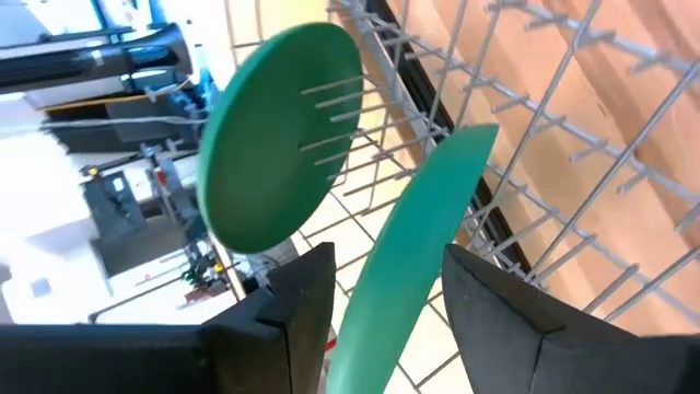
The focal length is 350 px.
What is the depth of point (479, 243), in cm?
43.3
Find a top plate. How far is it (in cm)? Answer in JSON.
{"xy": [264, 186], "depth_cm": 36.7}
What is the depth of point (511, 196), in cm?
37.7
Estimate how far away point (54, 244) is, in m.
3.934
